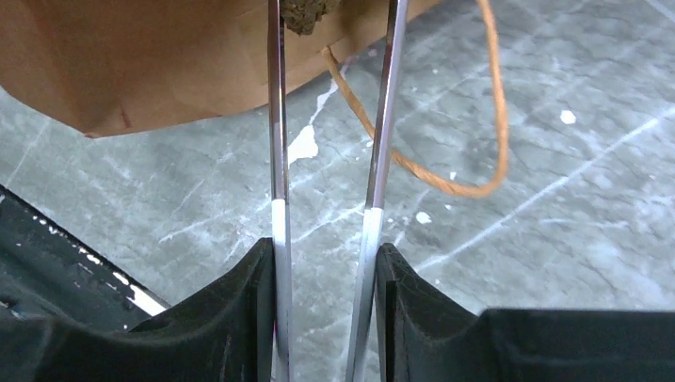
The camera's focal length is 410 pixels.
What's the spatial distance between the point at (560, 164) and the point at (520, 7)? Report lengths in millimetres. 87mm.
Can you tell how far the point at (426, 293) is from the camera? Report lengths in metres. 0.094m.
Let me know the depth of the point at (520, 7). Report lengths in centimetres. 21.8cm.
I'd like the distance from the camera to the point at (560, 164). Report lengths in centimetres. 22.0cm.
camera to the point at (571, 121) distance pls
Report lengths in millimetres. 218mm.
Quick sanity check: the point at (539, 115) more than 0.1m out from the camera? Yes.
